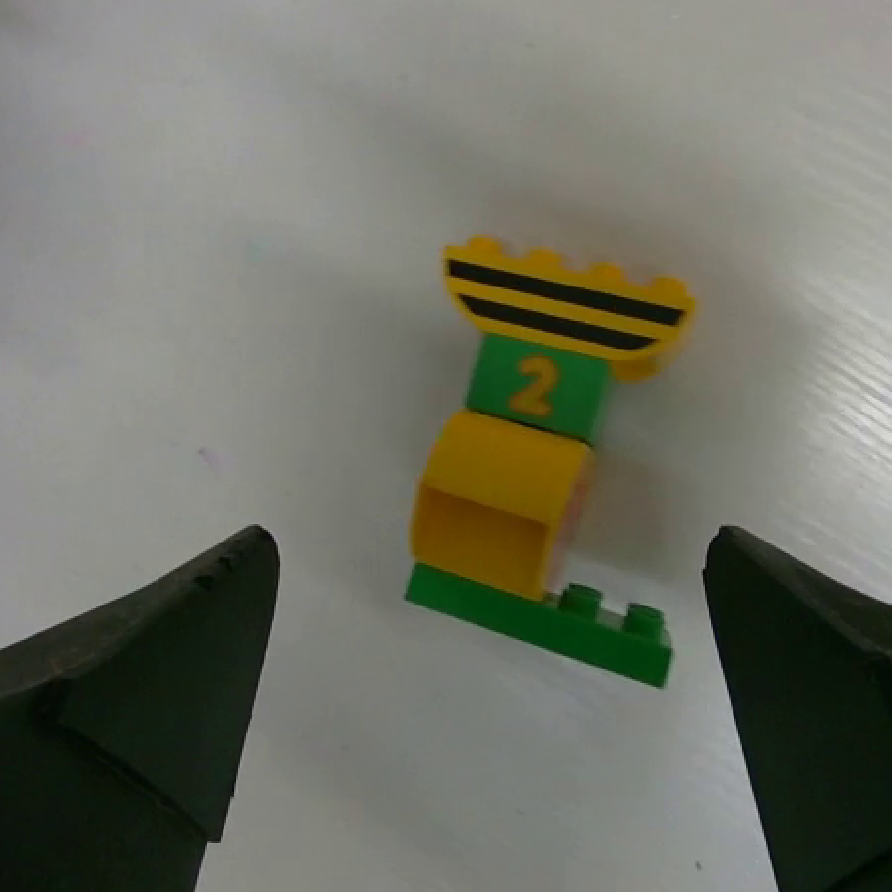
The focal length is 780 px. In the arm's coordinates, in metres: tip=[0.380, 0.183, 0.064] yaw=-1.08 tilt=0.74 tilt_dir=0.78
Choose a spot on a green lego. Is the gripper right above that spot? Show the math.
Green lego: at (566, 625)
Going straight down, the gripper lands at: (522, 511)
Offset right in the picture: about 0.010 m
Offset up in the picture: about -0.027 m
Picture right, in the arm's axes = (cos(yaw), sin(yaw)) = (cos(-1.08), sin(-1.08)) = (0.471, -0.882)
Picture up, in the arm's axes = (-sin(yaw), cos(yaw)) = (0.882, 0.471)
Move = offset right * picture right + offset up * picture up = 0.010 * (0.471, -0.882) + (-0.027) * (0.882, 0.471) = (-0.019, -0.022) m
Target = tip + move = (0.380, 0.183) + (-0.019, -0.022) = (0.361, 0.161) m
Length of the move = sqrt((-0.019)^2 + (-0.022)^2) = 0.029 m
Lined up (within 0.02 m)? 0.029 >= 0.02, so no
